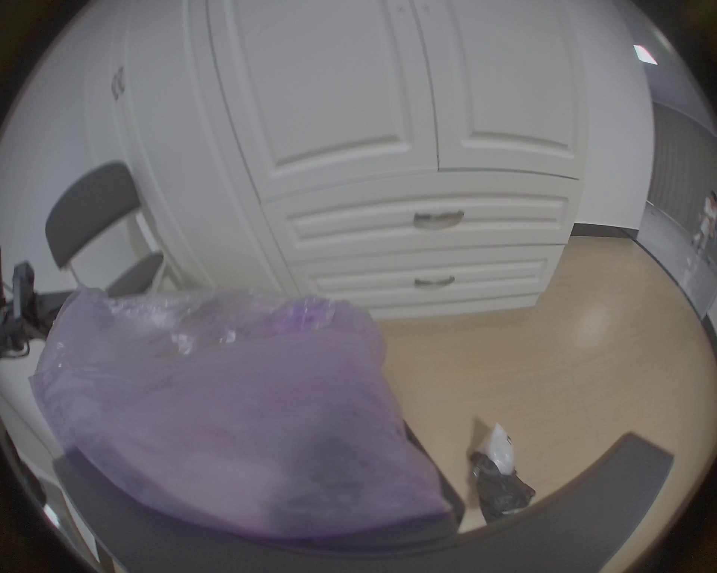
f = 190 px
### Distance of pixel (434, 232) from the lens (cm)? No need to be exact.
The depth is 42 cm.

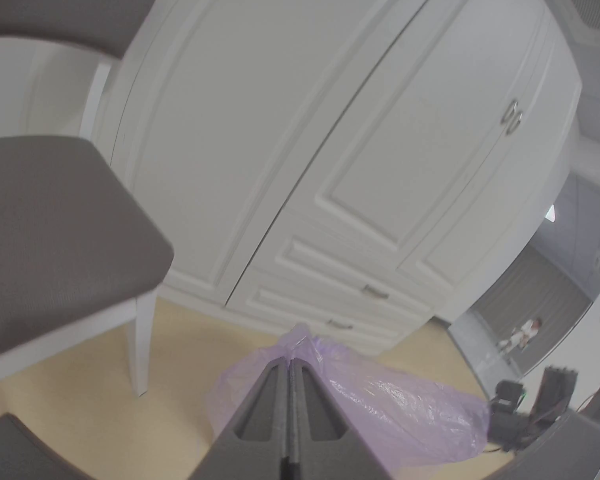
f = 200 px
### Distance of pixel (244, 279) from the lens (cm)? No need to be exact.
The depth is 54 cm.

